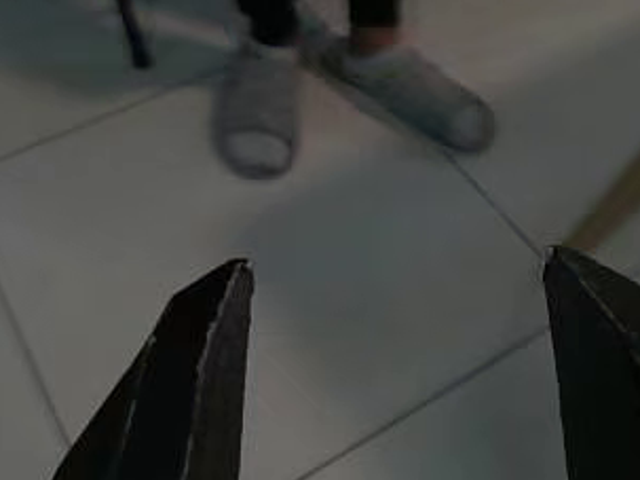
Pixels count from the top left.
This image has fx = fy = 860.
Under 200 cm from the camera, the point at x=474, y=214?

yes

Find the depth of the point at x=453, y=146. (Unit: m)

About 1.091 m from the camera.

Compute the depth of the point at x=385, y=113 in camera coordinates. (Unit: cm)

Somewhere near 113.1 cm.

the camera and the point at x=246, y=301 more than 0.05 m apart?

yes

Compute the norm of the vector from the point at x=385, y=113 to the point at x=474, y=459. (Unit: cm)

approx 46.7 cm

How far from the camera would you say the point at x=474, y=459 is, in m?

Depth: 0.881 m.

